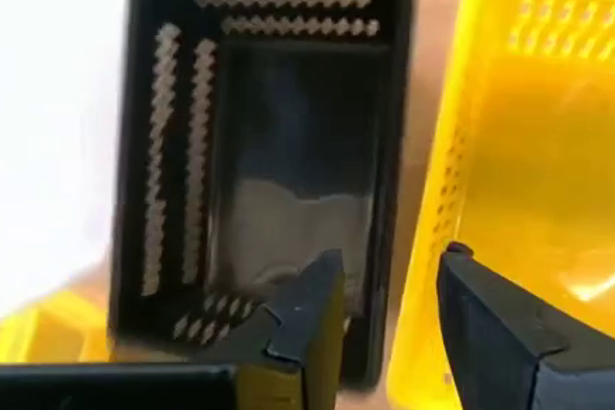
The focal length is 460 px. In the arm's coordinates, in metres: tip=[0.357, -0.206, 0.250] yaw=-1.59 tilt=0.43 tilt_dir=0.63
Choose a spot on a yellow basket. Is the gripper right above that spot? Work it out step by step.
Yellow basket: at (610, 181)
Where the gripper would land: (417, 243)
Error right in the picture ≈ 0.073 m
Error up in the picture ≈ 0.021 m
Picture right, in the arm's axes = (cos(yaw), sin(yaw)) = (cos(-1.59), sin(-1.59)) = (-0.019, -1.000)
Picture up, in the arm's axes = (-sin(yaw), cos(yaw)) = (1.000, -0.019)
Move = error right × picture right + error up × picture up = 0.073 × (-0.019, -1.000) + 0.021 × (1.000, -0.019) = (0.020, -0.073) m
New position = tip + move = (0.357, -0.206) + (0.020, -0.073) = (0.377, -0.279) m
Length of the move = √(0.020² + (-0.073)²) = 0.076 m
Lined up (within 0.02 m)? 0.076 ≥ 0.02, so no
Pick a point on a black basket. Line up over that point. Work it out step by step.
Black basket: at (268, 48)
Where the gripper would land: (417, 243)
Error right in the picture ≈ -0.082 m
Error up in the picture ≈ 0.086 m
Picture right, in the arm's axes = (cos(yaw), sin(yaw)) = (cos(-1.59), sin(-1.59)) = (-0.019, -1.000)
Picture up, in the arm's axes = (-sin(yaw), cos(yaw)) = (1.000, -0.019)
Move = error right × picture right + error up × picture up = -0.082 × (-0.019, -1.000) + 0.086 × (1.000, -0.019) = (0.088, 0.080) m
New position = tip + move = (0.357, -0.206) + (0.088, 0.080) = (0.445, -0.126) m
Length of the move = √(0.088² + 0.080²) = 0.119 m
Lined up before the move (within 0.02 m)? 0.119 ≥ 0.02, so no
